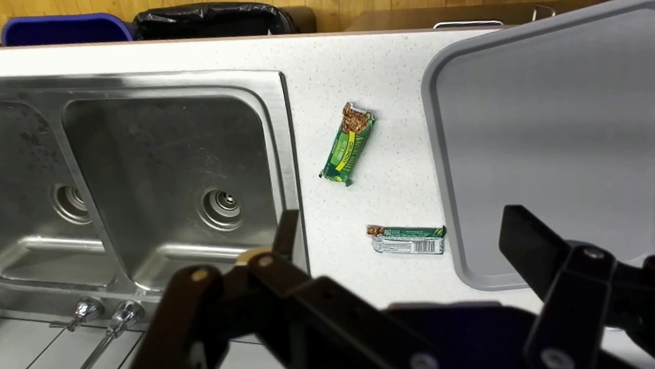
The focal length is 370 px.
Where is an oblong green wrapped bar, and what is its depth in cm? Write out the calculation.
Location: (348, 148)
Edges: (335, 181), (361, 109)
Size in pixels = √((361 - 335)² + (181 - 109)²) = 77 px
Actual size ≈ 11.7 cm
Depth = focal length · actual size / size in pixels = 370 · 11.7 / 77 = 56.2 cm
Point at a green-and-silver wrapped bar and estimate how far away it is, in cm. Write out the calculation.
Location: (409, 241)
Edges: (371, 239), (443, 240)
Size in pixels = √((443 - 371)² + (240 - 239)²) = 72 px
Actual size ≈ 11.8 cm
Depth = focal length · actual size / size in pixels = 370 · 11.8 / 72 = 60.6 cm
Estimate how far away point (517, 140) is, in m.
0.52
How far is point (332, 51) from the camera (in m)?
0.50
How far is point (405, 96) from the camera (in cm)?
51.6
